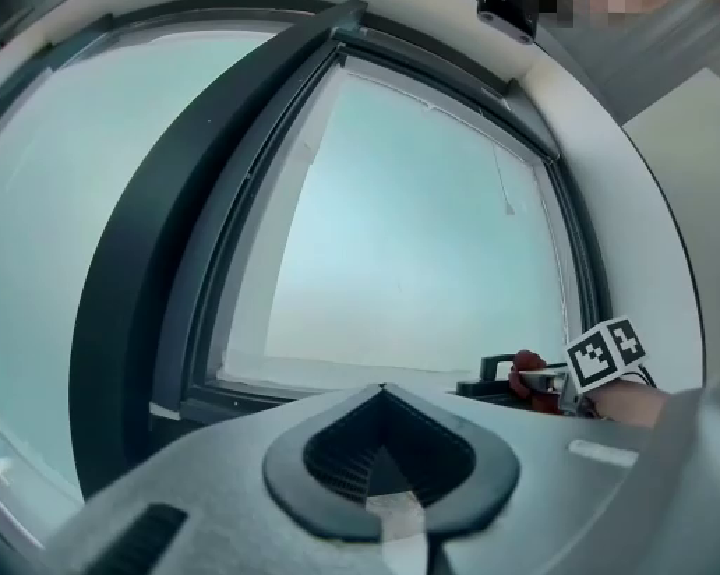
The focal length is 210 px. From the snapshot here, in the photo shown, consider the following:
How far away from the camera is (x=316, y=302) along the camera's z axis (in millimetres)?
284

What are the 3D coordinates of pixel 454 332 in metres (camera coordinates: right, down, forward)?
(0.157, 0.077, 0.329)

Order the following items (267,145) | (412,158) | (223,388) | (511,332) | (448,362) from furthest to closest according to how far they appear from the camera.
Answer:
1. (412,158)
2. (511,332)
3. (448,362)
4. (267,145)
5. (223,388)

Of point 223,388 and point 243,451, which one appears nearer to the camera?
point 243,451

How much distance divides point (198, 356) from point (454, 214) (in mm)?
466

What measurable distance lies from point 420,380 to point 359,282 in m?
0.173

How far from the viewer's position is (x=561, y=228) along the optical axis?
484 mm

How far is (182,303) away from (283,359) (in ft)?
0.449

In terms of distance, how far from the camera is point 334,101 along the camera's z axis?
38.4 cm

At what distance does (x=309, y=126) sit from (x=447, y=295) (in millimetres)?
412

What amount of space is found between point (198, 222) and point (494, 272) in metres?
0.490

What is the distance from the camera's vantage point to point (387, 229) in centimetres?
34.0

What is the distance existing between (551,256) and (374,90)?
689 mm

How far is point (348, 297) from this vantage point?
0.297 m

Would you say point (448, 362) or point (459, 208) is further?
point (459, 208)

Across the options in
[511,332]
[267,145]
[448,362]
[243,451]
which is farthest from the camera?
[511,332]

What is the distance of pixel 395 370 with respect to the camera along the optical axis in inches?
11.39

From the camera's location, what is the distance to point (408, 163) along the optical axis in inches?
15.43

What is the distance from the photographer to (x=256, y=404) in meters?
0.183

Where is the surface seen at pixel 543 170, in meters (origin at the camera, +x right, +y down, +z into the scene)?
(0.654, -0.424, 0.543)

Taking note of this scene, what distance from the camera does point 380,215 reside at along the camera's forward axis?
1.126 feet

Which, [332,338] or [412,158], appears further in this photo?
[412,158]

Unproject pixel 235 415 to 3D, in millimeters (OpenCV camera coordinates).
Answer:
(-115, 116, 162)
